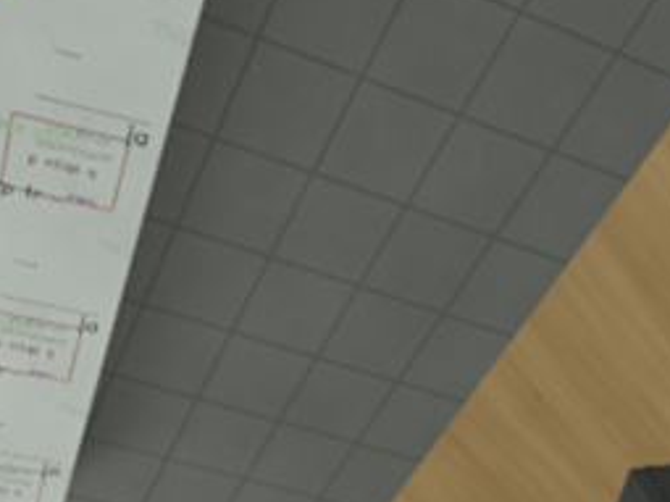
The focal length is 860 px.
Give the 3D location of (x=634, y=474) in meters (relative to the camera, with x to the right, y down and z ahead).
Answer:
(0.032, 0.025, 0.099)

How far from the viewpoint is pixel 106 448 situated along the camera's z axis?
0.243 meters

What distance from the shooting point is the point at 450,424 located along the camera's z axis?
258 millimetres

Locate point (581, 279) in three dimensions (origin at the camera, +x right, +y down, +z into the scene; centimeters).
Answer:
(6.3, 0.8, 23.6)

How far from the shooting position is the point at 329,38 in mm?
190

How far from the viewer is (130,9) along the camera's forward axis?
163mm

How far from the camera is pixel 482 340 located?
0.791ft

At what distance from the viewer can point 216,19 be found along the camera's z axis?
0.183 meters

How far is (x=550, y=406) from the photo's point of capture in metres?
0.259

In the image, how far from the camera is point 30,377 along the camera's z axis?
0.675 ft

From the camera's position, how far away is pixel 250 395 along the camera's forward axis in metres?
0.240
